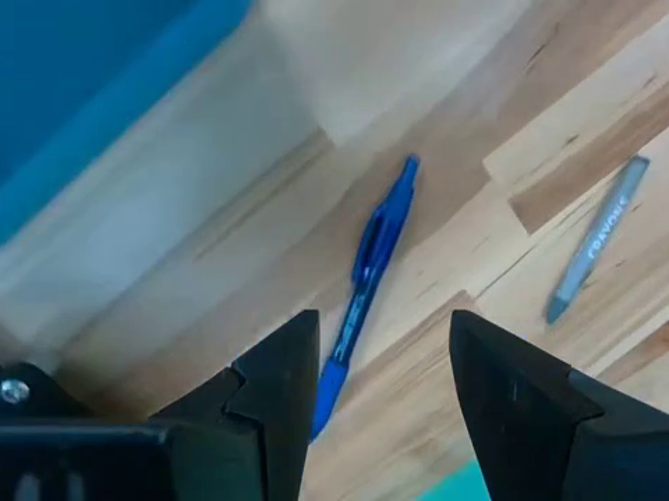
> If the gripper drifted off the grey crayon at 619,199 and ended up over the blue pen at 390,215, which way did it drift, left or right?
left
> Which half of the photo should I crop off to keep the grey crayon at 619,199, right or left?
left
